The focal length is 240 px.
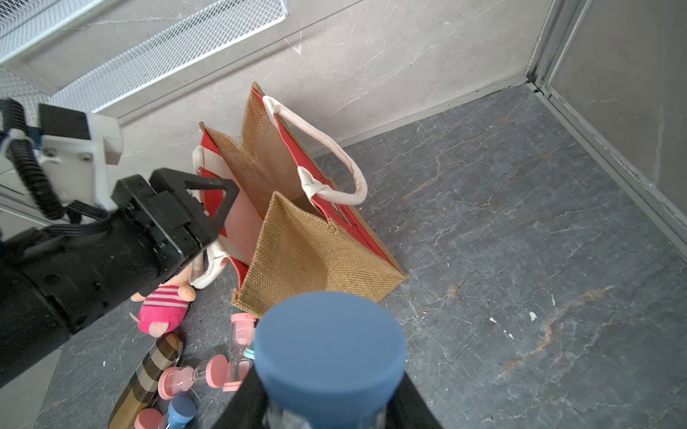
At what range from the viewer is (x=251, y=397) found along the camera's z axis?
7.2 centimetres

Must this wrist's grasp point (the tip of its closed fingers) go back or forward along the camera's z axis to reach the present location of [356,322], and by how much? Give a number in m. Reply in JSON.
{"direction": "back", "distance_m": 0.017}

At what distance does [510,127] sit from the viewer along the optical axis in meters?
0.457

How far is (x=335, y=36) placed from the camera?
1.288ft

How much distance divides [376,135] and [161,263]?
1.577 feet

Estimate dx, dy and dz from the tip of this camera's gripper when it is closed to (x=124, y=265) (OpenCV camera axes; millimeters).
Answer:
(-133, -21, 58)

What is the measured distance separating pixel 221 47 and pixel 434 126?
1.361ft

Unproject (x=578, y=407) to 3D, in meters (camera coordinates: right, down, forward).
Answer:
(0.278, 0.203, 0.272)

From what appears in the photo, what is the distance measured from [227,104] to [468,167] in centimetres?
46.9

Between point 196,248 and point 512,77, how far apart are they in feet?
2.025

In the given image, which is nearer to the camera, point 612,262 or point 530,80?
point 612,262

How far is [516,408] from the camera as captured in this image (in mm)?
286

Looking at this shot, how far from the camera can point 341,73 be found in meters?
0.441

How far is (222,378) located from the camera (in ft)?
1.248

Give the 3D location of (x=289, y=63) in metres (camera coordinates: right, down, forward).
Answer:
(-0.074, -0.245, 0.418)

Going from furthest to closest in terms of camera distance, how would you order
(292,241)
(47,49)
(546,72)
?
(546,72), (47,49), (292,241)

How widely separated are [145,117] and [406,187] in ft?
1.705

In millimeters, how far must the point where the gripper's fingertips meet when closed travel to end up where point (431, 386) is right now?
305

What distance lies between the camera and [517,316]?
32.4 cm

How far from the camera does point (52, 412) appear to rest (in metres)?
0.467

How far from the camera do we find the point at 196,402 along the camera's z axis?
1.299 feet

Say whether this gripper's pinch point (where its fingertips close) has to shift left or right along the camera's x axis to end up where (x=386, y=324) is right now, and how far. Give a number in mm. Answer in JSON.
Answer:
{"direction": "right", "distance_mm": 17}

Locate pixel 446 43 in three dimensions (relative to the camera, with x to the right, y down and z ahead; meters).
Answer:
(0.199, -0.279, 0.418)

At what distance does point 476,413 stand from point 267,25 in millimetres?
497

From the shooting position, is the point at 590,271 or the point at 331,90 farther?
the point at 331,90

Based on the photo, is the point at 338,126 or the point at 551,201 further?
the point at 338,126

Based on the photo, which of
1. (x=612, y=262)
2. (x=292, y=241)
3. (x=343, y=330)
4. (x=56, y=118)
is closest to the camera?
(x=343, y=330)
